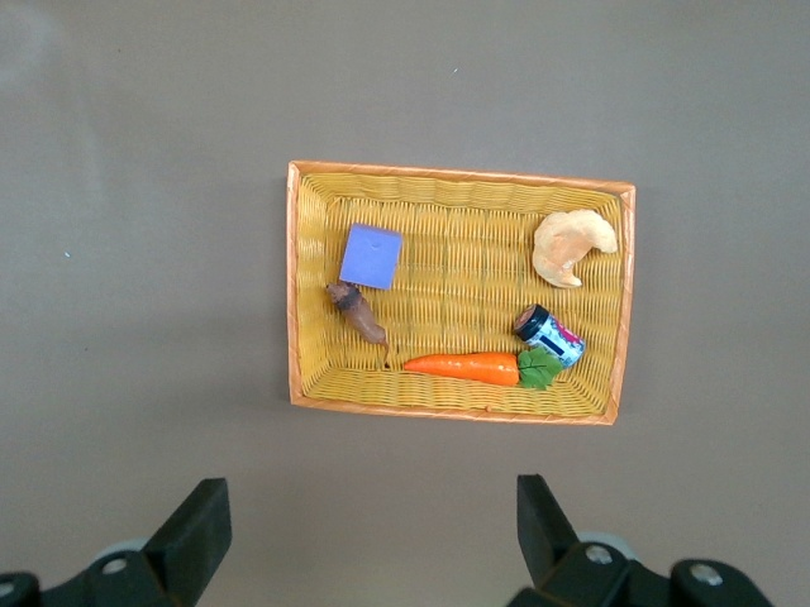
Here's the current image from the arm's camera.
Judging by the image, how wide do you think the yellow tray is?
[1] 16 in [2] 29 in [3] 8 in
[1] 16 in
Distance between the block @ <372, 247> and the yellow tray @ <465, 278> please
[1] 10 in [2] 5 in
[2] 5 in
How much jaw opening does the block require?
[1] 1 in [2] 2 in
[2] 2 in
